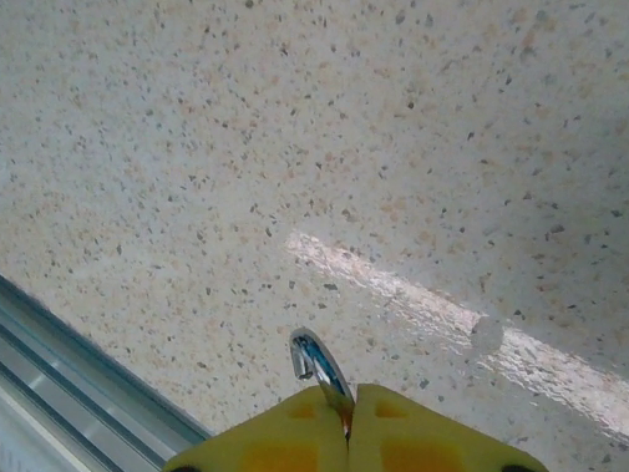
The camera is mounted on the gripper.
1. distance camera the point at (321,359)
8.7 cm
2. Estimate depth: the point at (111,379).
27.7 cm
3. Along the viewing direction, how far away is the point at (284,66)?
17.9 cm
4. In this picture, how far from the camera is the point at (42,176)?
27.9 cm
5. I'd like to know the distance between the point at (422,23) and the point at (284,66).
5.4 cm
6. closer to camera: the point at (579,363) or the point at (184,176)?
the point at (579,363)
7. Compute the depth of the point at (422,23) in camera coordinates.
14.9 cm
